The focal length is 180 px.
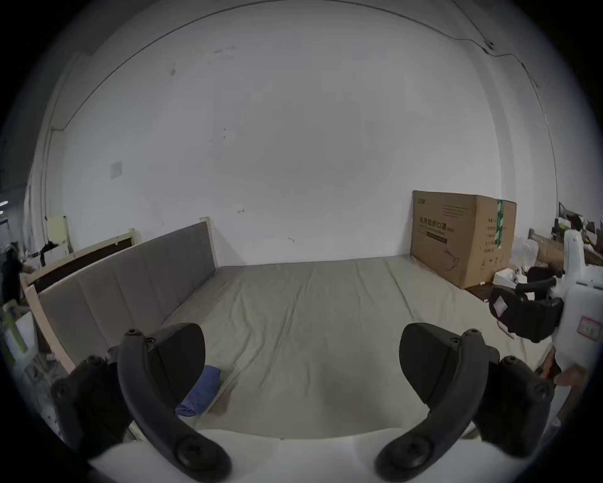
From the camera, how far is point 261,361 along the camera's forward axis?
1.474ft

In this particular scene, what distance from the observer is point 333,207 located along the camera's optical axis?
1159 mm

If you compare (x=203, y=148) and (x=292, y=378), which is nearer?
(x=292, y=378)

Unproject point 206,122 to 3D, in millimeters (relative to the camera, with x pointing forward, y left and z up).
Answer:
(979, 683, 863)

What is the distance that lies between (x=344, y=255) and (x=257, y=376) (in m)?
0.988

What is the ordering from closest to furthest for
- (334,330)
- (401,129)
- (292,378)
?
(292,378) → (334,330) → (401,129)

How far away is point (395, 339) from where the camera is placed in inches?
19.21

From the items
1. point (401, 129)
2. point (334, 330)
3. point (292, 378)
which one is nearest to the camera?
point (292, 378)

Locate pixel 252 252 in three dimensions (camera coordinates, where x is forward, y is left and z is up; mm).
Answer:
(1229, 346, -68)

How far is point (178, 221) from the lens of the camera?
1.165m

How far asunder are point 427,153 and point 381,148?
404 millimetres

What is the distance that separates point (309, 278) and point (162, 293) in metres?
0.761

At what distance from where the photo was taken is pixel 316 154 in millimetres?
1066

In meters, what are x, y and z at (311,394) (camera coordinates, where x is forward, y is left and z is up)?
(0.339, -0.023, -0.379)

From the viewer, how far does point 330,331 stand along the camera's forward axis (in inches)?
22.45

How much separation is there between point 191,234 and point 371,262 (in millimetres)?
1141

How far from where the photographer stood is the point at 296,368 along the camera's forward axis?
427 millimetres

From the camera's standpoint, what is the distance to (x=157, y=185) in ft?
3.559

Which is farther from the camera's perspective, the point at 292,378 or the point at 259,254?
the point at 259,254

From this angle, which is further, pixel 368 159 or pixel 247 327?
pixel 368 159

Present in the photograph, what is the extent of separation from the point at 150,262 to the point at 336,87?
4.922 ft

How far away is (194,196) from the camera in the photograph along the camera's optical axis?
1120 millimetres

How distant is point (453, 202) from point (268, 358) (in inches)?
44.47
